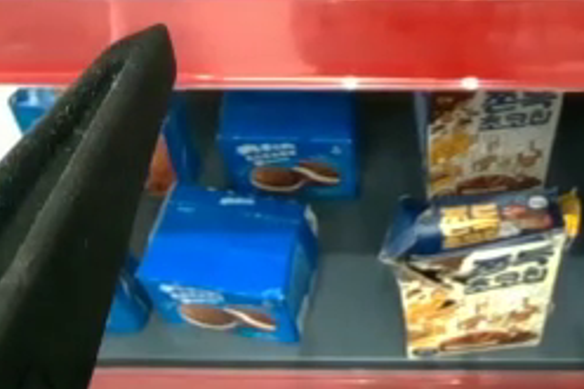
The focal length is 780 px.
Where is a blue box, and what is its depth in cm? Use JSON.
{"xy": [227, 274], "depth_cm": 55.5}
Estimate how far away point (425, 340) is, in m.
0.564
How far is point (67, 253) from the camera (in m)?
0.089
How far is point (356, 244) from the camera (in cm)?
65.1
